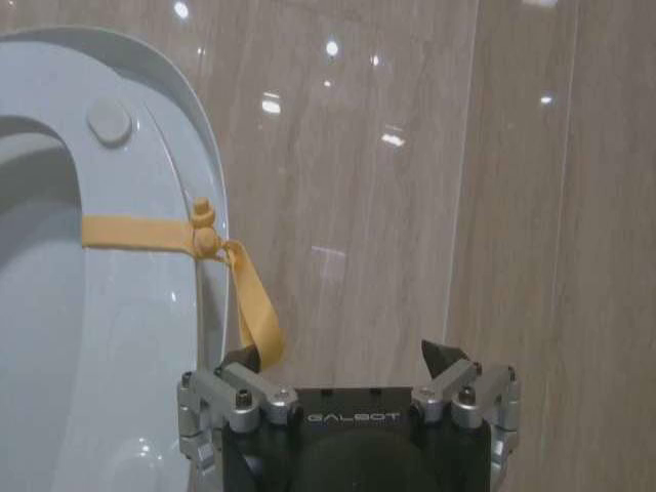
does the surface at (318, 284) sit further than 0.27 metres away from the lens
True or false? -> true
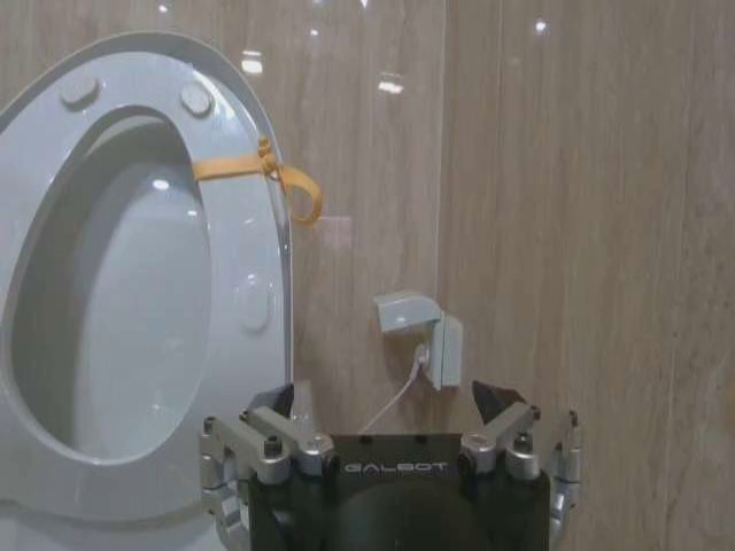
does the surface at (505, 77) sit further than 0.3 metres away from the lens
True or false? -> true
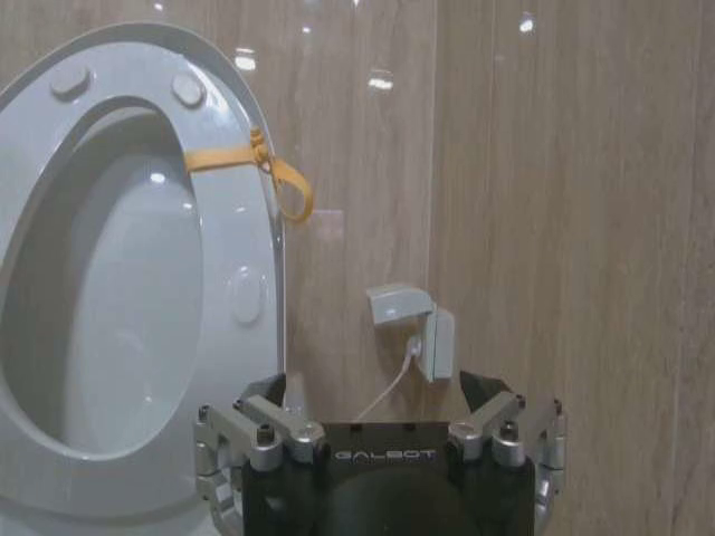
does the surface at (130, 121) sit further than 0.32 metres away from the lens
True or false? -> true
